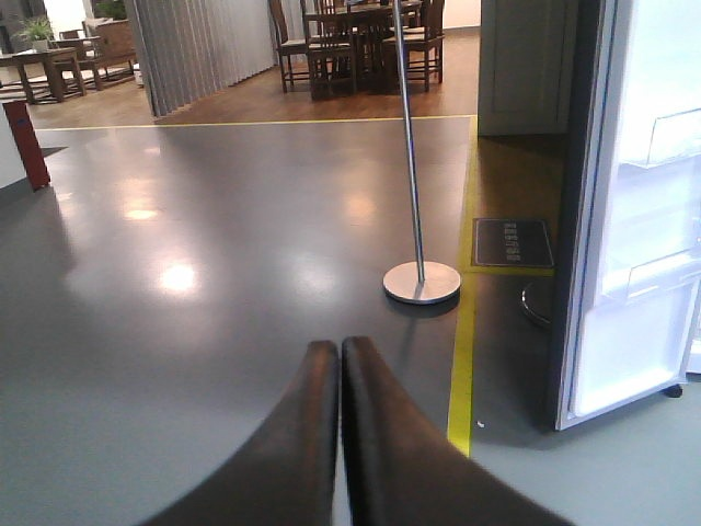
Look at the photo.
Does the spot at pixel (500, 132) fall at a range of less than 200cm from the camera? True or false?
False.
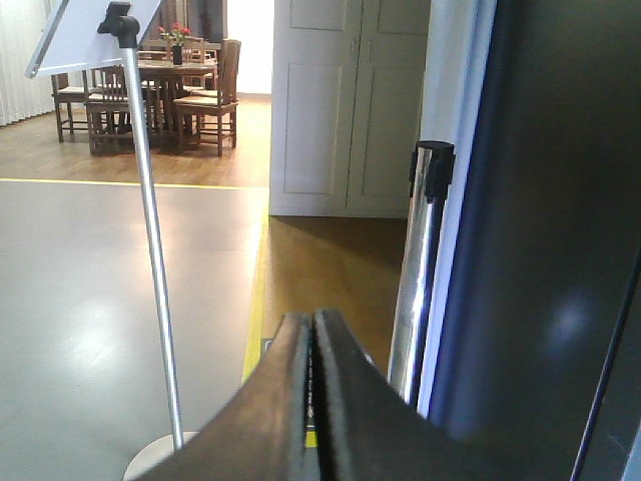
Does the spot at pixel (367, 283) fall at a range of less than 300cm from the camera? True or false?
True.
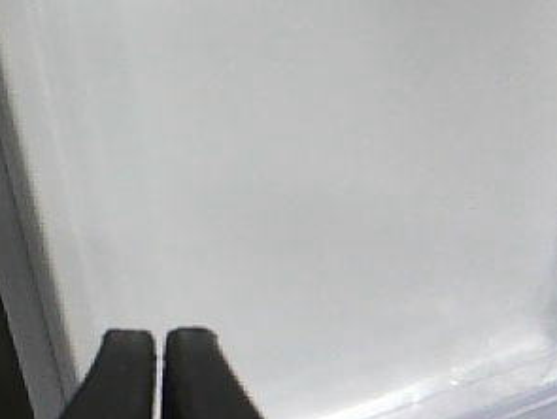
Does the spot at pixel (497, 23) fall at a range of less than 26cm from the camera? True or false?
False.
